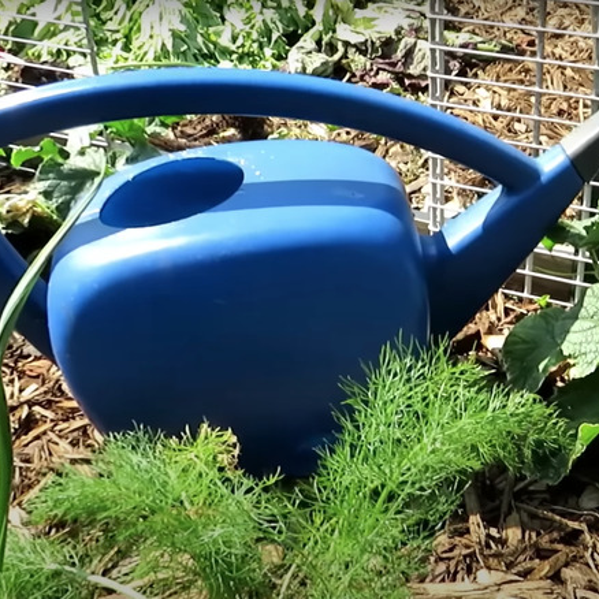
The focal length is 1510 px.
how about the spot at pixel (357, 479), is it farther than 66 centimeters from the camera Yes.
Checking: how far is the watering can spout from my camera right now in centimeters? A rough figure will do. 97
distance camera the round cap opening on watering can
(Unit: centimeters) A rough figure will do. 93
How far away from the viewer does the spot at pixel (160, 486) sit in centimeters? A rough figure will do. 83
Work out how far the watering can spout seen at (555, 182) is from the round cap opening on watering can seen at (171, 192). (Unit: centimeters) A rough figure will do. 24
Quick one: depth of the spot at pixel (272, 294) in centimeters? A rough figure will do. 90
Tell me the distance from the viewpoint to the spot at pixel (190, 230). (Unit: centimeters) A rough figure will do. 90
